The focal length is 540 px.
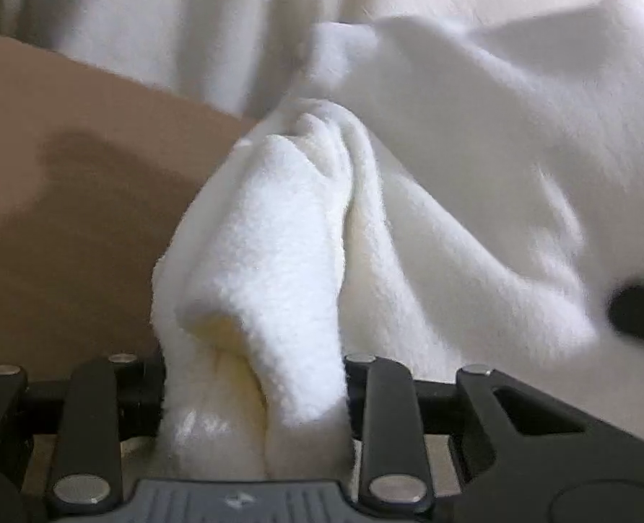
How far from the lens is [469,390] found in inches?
3.83

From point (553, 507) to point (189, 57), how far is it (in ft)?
2.680

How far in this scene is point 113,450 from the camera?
0.234ft

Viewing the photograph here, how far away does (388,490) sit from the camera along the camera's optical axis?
0.068 meters

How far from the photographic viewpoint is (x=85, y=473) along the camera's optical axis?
6.5 cm

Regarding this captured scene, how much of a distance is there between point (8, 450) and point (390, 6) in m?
0.718

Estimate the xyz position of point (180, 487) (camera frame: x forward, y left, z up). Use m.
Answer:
(0.066, 0.018, -0.031)

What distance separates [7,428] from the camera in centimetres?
7.4

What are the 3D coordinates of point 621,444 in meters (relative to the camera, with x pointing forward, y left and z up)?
(0.074, -0.050, -0.030)

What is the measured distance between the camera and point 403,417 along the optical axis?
0.287ft

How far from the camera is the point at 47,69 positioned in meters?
0.473

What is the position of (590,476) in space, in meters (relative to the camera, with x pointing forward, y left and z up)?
(0.067, -0.040, -0.032)

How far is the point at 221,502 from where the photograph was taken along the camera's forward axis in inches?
2.55

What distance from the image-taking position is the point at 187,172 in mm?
439
